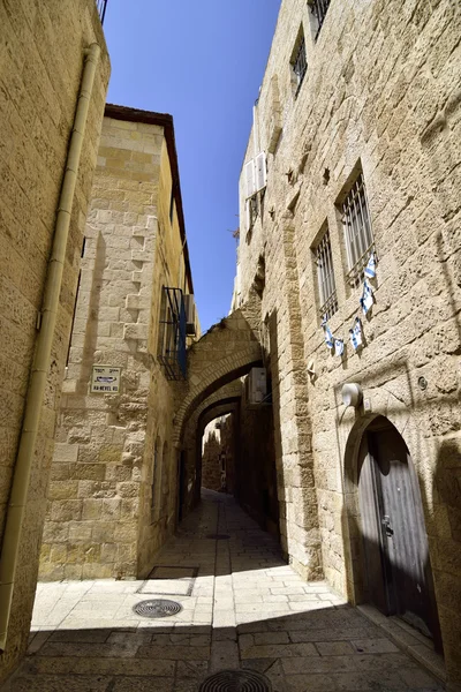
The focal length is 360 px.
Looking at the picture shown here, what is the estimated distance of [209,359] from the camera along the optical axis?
8000 mm

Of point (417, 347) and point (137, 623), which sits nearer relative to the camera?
point (417, 347)

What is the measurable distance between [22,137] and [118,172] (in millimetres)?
4083

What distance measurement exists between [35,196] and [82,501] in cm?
386

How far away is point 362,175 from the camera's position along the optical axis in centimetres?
395

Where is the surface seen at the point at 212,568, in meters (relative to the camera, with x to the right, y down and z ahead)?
(-0.26, 3.27, 5.34)

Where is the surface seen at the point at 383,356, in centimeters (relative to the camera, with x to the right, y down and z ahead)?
(139, 10, 331)

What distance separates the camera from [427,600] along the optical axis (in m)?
2.90

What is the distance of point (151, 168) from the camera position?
21.1 ft

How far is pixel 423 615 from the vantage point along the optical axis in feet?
9.70

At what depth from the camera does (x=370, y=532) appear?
12.3 ft

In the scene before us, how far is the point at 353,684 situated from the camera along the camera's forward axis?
244 centimetres

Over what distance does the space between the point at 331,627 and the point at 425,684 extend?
3.41 ft

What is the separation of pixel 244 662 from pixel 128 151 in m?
7.18

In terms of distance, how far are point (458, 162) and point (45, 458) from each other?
12.1 feet

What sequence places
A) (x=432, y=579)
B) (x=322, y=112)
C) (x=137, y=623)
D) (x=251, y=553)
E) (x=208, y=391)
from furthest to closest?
(x=208, y=391) → (x=251, y=553) → (x=322, y=112) → (x=137, y=623) → (x=432, y=579)

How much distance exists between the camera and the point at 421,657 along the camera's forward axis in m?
2.63

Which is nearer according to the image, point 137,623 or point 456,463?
point 456,463

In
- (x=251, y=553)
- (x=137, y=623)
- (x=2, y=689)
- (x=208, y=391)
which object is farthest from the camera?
(x=208, y=391)

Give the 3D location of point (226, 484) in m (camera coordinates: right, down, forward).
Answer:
(-0.23, 8.04, 21.02)

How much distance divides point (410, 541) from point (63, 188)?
4259mm

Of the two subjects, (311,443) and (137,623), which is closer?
(137,623)

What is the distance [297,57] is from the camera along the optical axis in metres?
6.85
